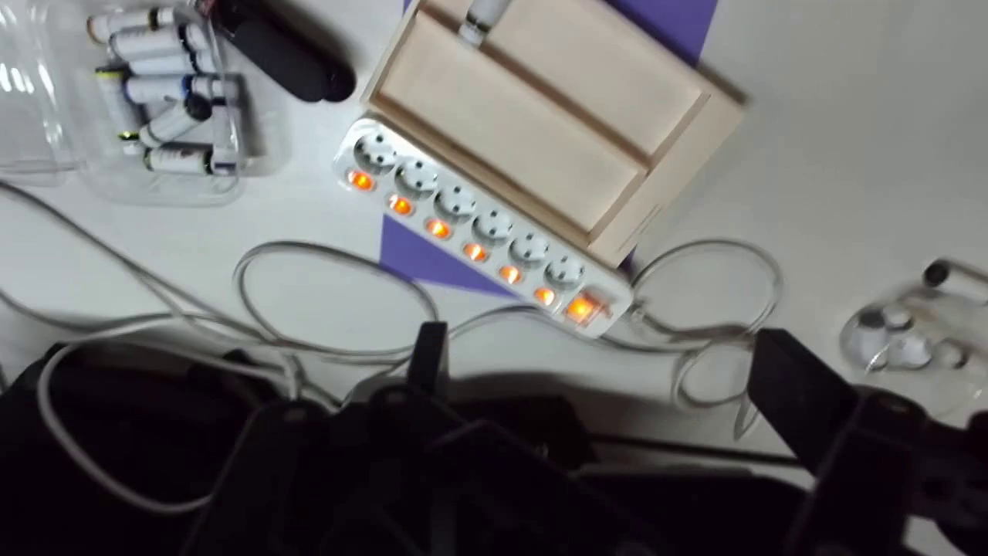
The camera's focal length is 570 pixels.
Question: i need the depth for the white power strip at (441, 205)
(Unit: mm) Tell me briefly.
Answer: The depth of the white power strip at (441, 205) is 536 millimetres.

